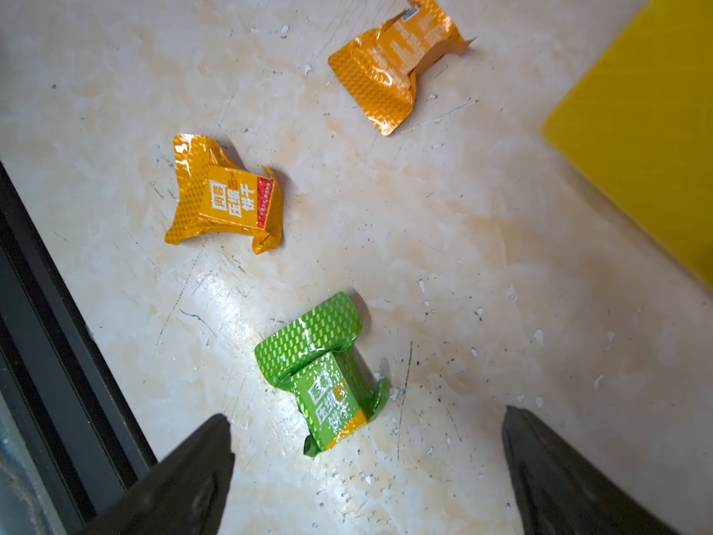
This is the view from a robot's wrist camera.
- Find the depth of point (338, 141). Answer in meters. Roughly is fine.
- Approximately 0.21 meters.
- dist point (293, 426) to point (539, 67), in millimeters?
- 281 millimeters or so.
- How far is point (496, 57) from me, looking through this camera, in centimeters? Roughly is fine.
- Close to 21 centimeters.
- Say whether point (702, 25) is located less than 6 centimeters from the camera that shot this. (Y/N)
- N
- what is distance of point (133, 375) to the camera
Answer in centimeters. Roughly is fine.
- Roughly 20 centimeters.
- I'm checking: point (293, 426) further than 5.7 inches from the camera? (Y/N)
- Y
